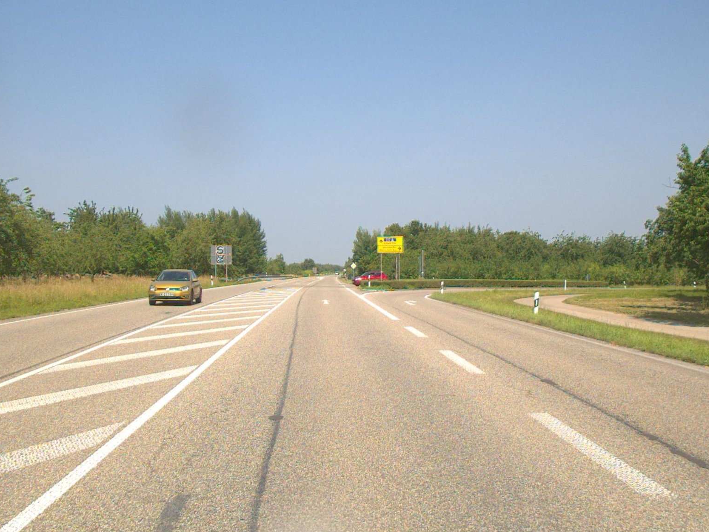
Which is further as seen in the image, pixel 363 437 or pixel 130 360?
pixel 130 360

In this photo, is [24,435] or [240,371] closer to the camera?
[24,435]

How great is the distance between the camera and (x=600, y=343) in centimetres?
1602

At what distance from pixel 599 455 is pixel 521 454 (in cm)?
65

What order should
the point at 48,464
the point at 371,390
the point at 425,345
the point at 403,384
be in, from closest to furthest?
the point at 48,464 → the point at 371,390 → the point at 403,384 → the point at 425,345

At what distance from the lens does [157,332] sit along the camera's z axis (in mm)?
17585

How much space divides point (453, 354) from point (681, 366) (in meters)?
3.76

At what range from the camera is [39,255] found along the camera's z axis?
140 feet

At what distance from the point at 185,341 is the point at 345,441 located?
9.11 m

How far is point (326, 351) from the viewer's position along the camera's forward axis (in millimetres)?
13785

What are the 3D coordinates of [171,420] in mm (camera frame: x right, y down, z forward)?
(-1855, 1482, 7502)

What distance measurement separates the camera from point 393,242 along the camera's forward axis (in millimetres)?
63776

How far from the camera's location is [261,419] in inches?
300

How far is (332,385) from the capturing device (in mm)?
9751

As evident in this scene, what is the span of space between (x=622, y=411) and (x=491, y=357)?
4.95 meters

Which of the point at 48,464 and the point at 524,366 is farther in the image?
the point at 524,366

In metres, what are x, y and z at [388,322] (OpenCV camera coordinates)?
(0.99, 1.56, 21.93)

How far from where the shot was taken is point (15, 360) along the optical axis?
12.0m

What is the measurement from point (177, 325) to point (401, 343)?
6.74 m

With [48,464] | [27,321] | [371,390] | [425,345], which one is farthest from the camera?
[27,321]

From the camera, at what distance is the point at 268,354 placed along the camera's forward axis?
13.3 meters

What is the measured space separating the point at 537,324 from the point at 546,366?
9910 mm

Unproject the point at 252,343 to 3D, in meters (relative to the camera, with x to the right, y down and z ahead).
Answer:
(-2.04, 1.49, 14.90)
